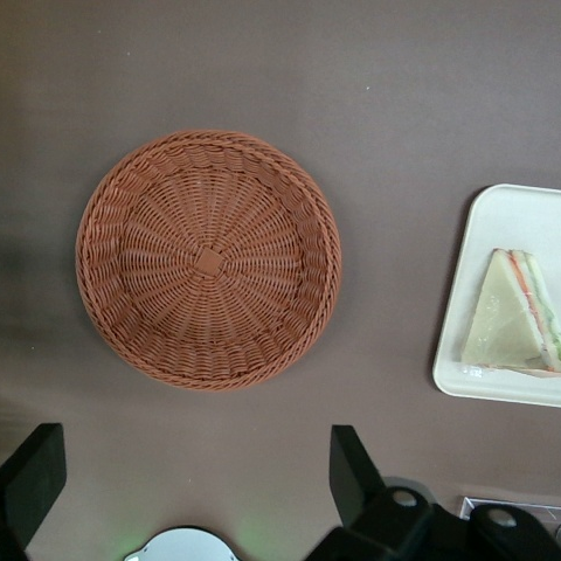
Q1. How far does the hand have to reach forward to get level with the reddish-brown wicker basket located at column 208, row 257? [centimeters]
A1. 38.0

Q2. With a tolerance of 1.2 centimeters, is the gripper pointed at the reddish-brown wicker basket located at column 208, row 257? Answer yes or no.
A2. No

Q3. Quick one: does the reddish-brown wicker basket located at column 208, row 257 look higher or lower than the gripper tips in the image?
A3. Higher

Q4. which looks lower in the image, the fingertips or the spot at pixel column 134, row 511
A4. The spot at pixel column 134, row 511

